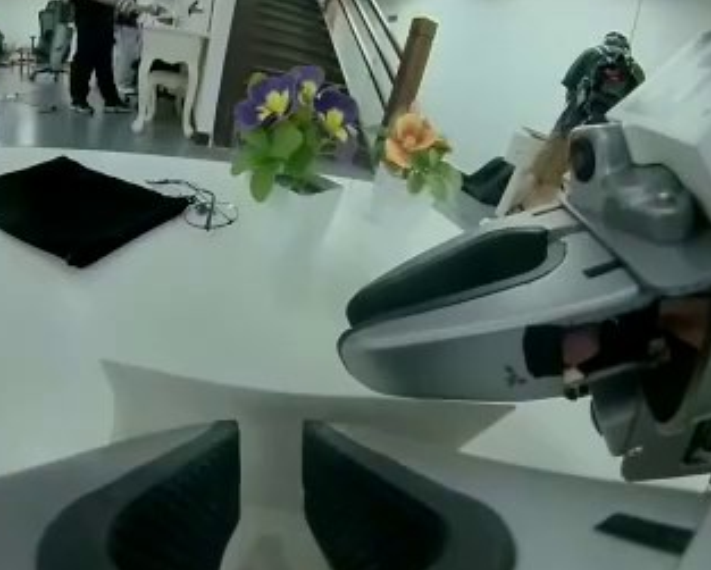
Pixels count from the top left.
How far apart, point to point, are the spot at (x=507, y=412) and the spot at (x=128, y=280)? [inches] 10.9 in
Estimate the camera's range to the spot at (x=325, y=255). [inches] 12.9 in
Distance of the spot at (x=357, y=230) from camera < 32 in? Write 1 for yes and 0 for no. 1
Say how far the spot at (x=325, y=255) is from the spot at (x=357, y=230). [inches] 3.5 in
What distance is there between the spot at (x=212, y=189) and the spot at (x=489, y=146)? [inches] 131.1 in
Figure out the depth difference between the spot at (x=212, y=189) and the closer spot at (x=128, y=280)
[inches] 6.4 in
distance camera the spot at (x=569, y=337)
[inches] 3.8 in
